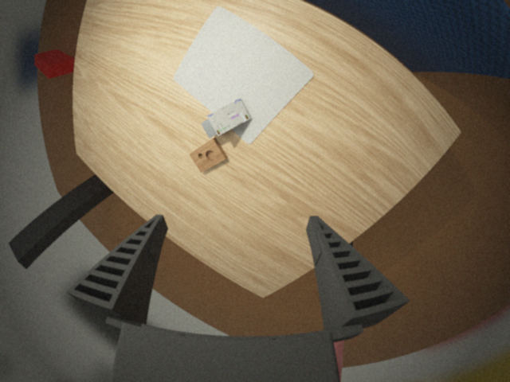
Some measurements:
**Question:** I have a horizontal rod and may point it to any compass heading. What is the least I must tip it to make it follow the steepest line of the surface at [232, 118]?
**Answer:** 34 deg

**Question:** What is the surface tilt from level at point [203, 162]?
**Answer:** 1 deg

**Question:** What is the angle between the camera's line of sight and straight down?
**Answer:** 38 deg

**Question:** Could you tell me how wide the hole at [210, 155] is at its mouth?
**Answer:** 1.2 in

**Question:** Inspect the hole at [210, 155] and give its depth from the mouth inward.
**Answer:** 0.4 in

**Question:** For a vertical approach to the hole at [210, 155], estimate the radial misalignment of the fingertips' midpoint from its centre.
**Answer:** 9.3 in

